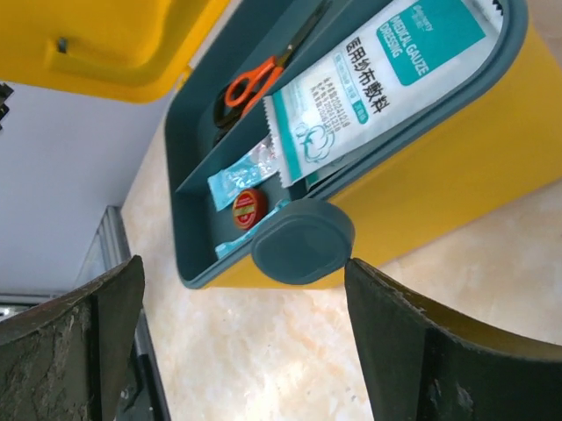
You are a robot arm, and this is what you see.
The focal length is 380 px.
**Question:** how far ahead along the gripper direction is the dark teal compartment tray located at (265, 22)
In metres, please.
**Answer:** roughly 0.180 metres

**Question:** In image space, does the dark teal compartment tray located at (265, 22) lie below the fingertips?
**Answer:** no

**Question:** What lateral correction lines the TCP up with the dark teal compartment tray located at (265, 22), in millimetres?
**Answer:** 12 millimetres to the right

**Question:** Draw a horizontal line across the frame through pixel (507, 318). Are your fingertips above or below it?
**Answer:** above

